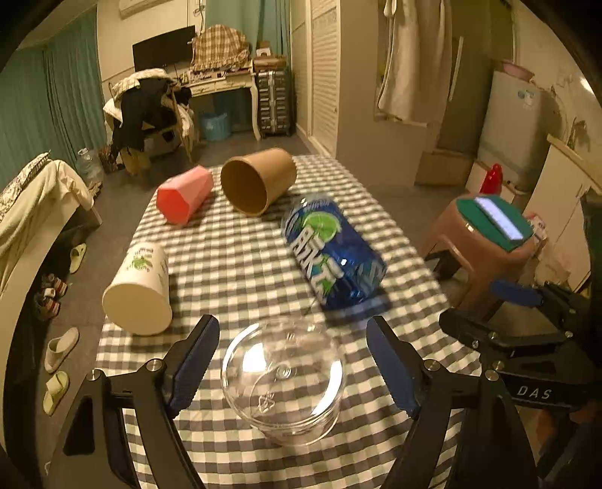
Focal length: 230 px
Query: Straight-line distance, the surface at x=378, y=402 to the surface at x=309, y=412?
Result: Roughly 109 mm
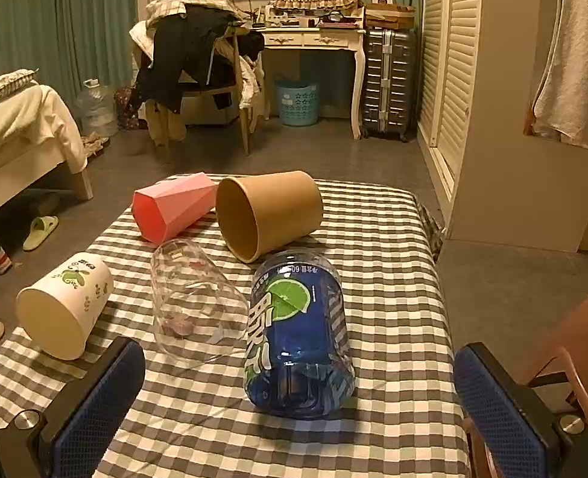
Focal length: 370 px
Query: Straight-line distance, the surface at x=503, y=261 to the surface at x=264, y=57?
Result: Roughly 2089 mm
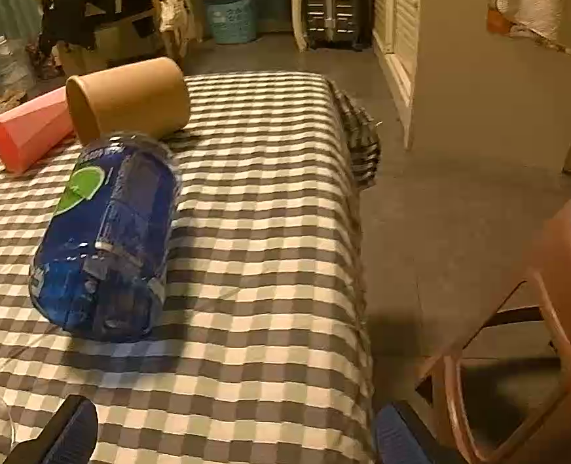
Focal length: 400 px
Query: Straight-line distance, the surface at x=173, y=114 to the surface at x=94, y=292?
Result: Roughly 208 mm
